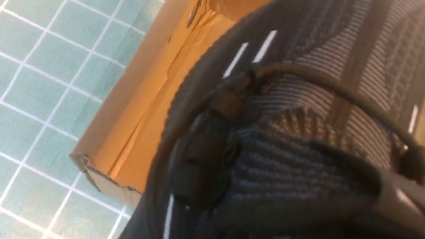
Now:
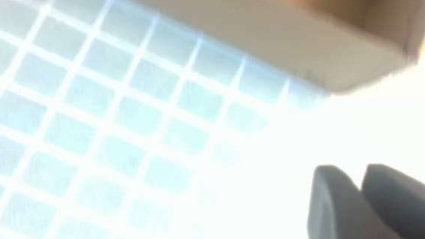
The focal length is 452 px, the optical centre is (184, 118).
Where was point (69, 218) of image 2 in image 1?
out of view
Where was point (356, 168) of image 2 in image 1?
out of view
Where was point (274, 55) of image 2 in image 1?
out of view
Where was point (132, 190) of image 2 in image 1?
out of view
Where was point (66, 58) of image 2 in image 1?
out of view
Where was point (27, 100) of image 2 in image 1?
out of view
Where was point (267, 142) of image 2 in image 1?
out of view
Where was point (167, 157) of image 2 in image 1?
out of view
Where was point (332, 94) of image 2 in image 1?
out of view
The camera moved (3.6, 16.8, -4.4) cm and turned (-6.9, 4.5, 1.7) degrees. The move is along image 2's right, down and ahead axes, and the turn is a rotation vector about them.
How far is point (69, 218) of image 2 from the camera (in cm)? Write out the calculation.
In image 1: out of view, so can't triangulate
Depth by eye ≈ 39.8 cm
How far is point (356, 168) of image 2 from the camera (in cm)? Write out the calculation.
In image 1: out of view, so can't triangulate
Depth by eye ≈ 44.6 cm
